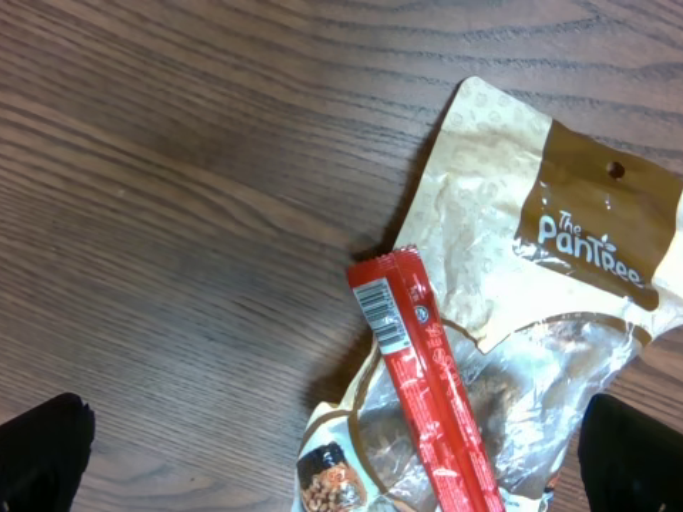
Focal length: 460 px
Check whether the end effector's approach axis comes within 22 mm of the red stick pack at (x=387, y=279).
No
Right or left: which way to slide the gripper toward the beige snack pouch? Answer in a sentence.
In the photo, the beige snack pouch is found to the right of the gripper.
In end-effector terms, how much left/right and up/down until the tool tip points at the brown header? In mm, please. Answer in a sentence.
Centering the claw on the brown header means moving it 115 mm to the right and 5 mm up.
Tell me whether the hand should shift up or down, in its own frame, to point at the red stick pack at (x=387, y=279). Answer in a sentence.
In the end effector's frame, pointing straight at the red stick pack at (x=387, y=279) requires the gripper to move down.
